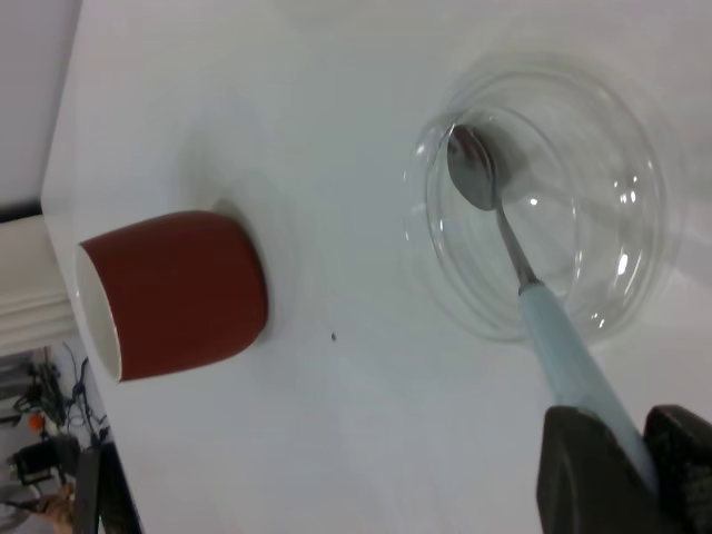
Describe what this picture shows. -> A dark gripper holds a spoon with a light blue handle over a clear glass bowl, while a dark red cup with a white inside lies on its side nearby.
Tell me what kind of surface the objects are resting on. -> They are resting on a smooth white tabletop.
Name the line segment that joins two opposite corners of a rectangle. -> It is called a diagonal.
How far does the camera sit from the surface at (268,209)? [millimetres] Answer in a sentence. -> Looking through the camera, the surface at (268,209) is about 361 mm away.
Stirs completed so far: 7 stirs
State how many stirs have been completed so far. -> 7 stirs
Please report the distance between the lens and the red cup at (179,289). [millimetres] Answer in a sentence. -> From where the picture was taken, the red cup at (179,289) is about 354 mm away.
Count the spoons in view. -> One spoon
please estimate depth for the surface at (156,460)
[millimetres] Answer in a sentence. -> The camera sees the surface at (156,460) at a depth of 720 mm.
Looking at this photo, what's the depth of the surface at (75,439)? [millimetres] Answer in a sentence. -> The z-distance from the camera to the surface at (75,439) is 1711 mm.
